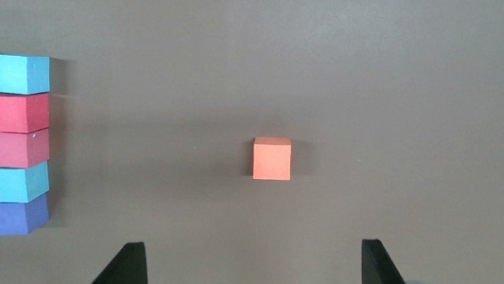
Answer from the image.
Q: What is the Euclidean distance from the gripper fingertips to the orange block, in centimeters? No need to be exact.
A: around 44 cm
